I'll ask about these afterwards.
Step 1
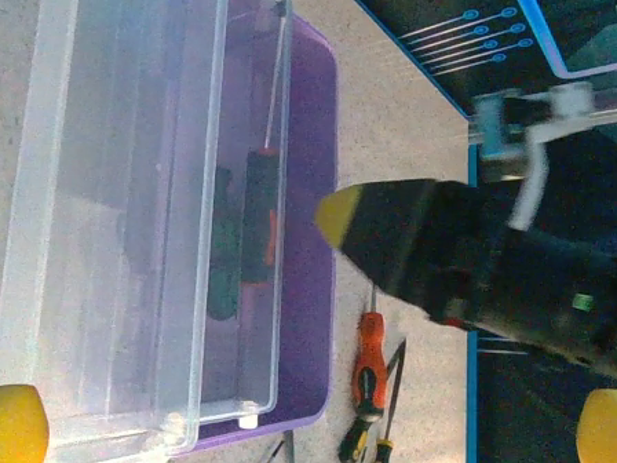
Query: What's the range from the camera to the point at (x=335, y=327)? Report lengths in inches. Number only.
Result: 20
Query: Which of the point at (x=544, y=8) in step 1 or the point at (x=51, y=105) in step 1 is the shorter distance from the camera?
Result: point at (x=51, y=105) in step 1
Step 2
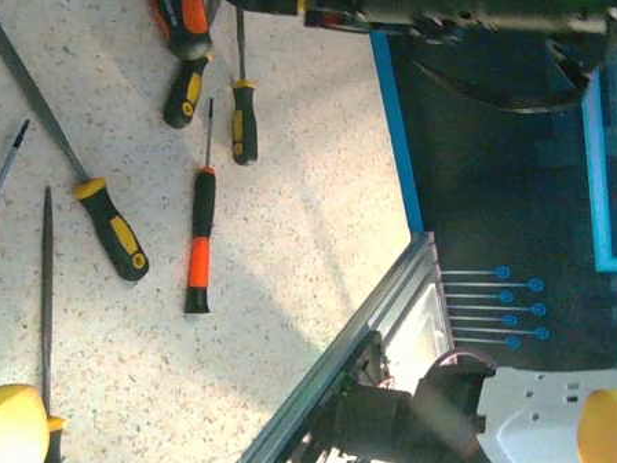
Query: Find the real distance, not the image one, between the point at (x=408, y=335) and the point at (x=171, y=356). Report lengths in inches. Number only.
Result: 15
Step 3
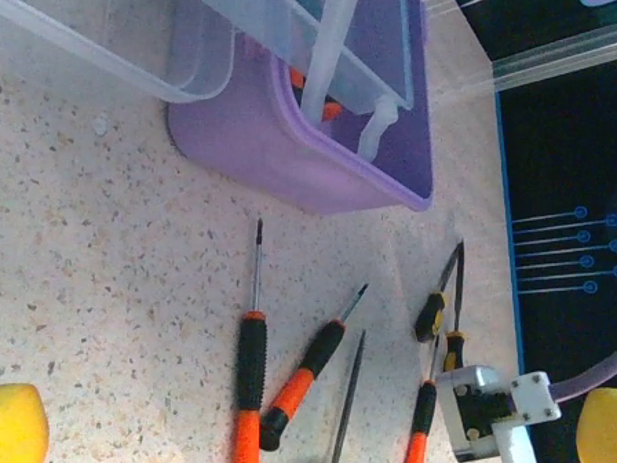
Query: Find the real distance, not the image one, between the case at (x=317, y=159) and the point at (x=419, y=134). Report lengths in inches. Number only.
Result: 5
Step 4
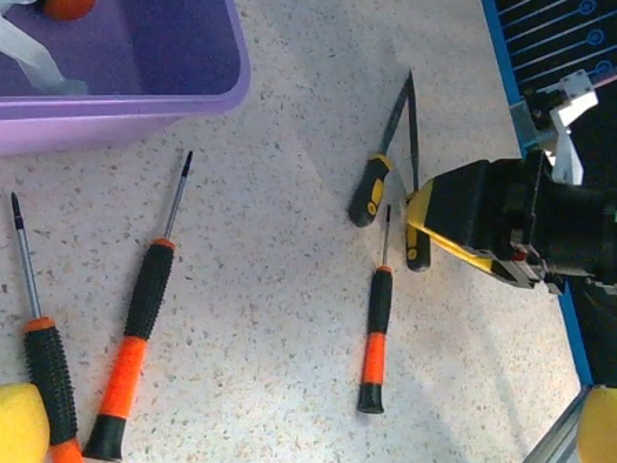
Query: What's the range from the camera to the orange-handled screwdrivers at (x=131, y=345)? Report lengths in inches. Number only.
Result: 9
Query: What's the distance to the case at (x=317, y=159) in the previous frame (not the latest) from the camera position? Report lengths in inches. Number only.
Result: 9
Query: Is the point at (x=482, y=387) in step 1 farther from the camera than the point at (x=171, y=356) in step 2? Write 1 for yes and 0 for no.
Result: 1
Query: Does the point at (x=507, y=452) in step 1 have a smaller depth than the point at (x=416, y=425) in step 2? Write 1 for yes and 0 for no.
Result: 0
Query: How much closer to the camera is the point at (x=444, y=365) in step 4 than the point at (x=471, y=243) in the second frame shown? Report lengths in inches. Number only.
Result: 12
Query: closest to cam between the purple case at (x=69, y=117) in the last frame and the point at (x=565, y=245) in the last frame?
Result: purple case at (x=69, y=117) in the last frame
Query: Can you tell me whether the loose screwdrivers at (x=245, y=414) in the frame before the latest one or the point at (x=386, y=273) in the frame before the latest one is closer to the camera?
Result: loose screwdrivers at (x=245, y=414) in the frame before the latest one
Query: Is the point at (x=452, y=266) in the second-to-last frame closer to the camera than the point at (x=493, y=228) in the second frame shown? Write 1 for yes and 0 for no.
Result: 1
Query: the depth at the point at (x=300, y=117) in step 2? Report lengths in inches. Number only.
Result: 18
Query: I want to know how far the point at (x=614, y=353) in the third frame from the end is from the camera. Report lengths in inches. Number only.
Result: 27
